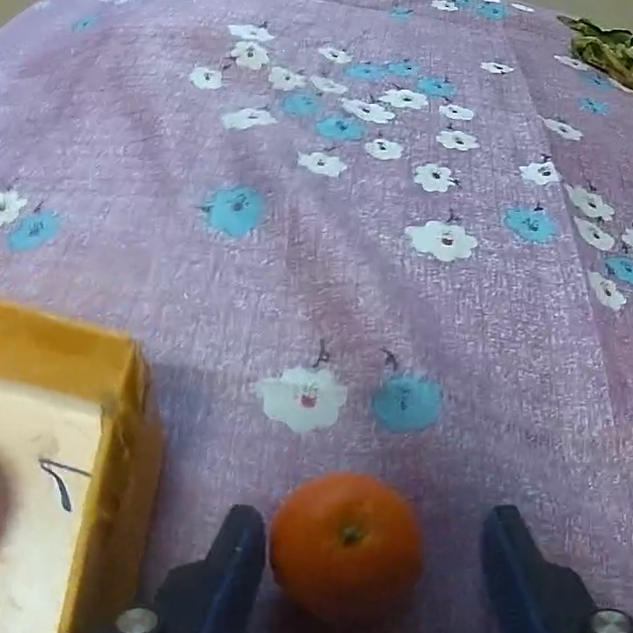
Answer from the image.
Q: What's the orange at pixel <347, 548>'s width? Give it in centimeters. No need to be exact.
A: Around 3 cm
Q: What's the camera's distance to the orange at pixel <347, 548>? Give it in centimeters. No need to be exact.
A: Around 11 cm
